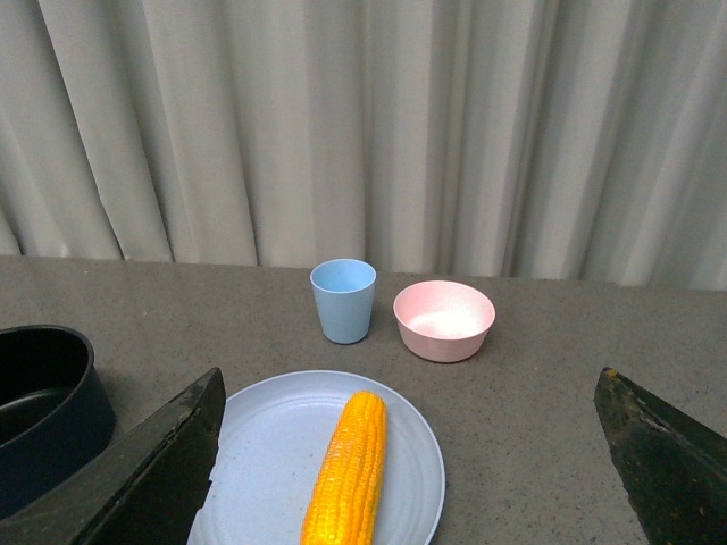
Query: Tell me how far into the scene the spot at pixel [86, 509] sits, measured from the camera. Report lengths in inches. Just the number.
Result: 2.4
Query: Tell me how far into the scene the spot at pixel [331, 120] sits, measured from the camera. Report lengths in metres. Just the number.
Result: 0.594
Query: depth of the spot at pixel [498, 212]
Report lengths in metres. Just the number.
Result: 0.650
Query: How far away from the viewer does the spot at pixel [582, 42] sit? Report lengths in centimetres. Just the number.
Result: 54.4
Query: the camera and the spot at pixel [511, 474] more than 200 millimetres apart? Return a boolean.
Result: true
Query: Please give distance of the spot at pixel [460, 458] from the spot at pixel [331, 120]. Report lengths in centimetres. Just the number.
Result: 43.4
